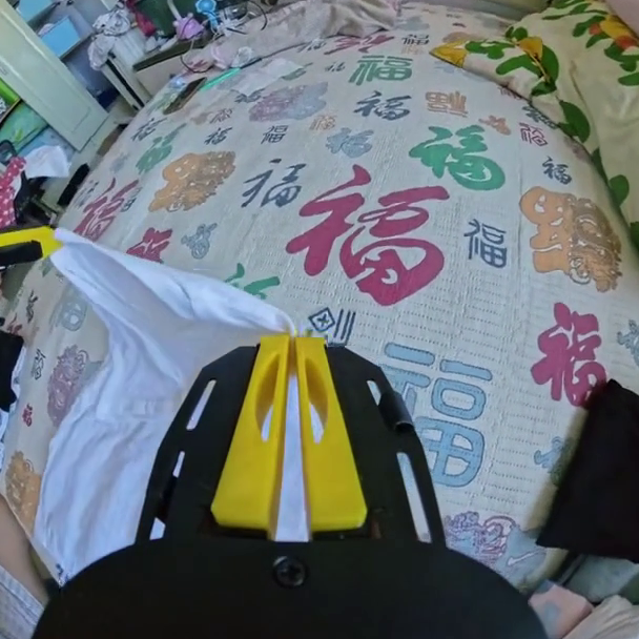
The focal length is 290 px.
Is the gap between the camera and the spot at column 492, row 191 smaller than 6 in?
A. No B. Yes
A.
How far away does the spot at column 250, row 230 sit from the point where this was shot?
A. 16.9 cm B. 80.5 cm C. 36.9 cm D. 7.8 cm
C.
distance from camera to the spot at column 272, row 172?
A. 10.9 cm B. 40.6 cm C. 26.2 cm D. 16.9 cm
B.
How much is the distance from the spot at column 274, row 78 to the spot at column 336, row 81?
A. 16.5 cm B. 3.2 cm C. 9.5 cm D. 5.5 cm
A.
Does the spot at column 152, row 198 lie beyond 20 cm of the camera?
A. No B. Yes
B.
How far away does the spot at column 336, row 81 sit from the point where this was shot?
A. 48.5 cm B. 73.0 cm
A.
